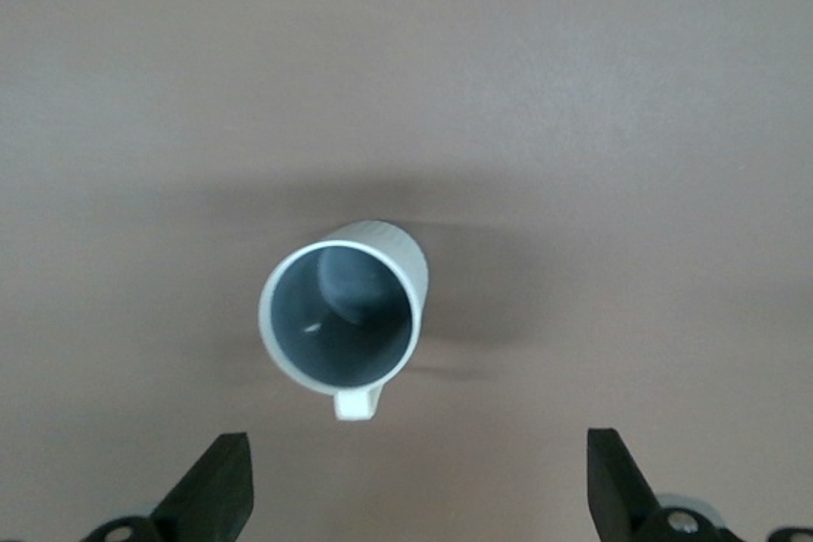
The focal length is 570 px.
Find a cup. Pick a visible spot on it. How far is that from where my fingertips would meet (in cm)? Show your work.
Where the fingertips would meet: at (419, 441), depth ≈ 16.4 cm
Cup: at (340, 308), depth ≈ 39.2 cm
Ahead = object depth - fingertip depth = 39.2 - 16.4 = 22.8 cm
Right of the fingertips ≈ -6.9 cm
Down from the fingertips ≈ -0.8 cm
Distance = sqrt(ahead^2 + right^2 + down^2) = sqrt(22.8^2 + (-6.9)^2 + (-0.8)^2) = 23.8 cm
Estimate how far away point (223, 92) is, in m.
0.372
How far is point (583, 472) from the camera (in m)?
0.405
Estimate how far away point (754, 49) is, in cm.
35.3
